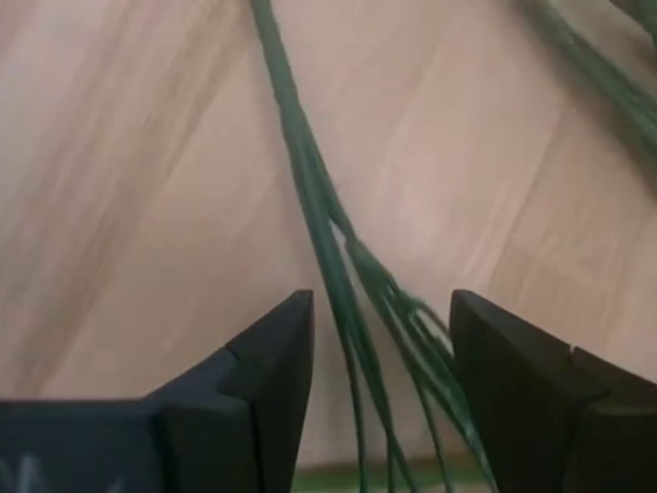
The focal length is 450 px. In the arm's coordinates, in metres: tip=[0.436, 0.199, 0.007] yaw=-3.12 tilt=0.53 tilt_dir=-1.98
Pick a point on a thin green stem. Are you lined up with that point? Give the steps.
Thin green stem: at (323, 247)
Where the gripper would land: (369, 318)
Gap right in the picture ≈ -0.013 m
Gap up in the picture ≈ 0.017 m
Picture right, in the arm's axes = (cos(yaw), sin(yaw)) = (cos(-3.12), sin(-3.12)) = (-1.000, -0.022)
Picture up, in the arm's axes = (-sin(yaw), cos(yaw)) = (0.022, -1.000)
Move = gap right * picture right + gap up * picture up = -0.013 * (-1.000, -0.022) + 0.017 * (0.022, -1.000) = (0.013, -0.017) m
New position = tip + move = (0.436, 0.199) + (0.013, -0.017) = (0.449, 0.182) m
Distance to move = sqrt(0.013^2 + (-0.017)^2) = 0.021 m
Lined up (within 0.02 m)? 0.021 >= 0.02, so no
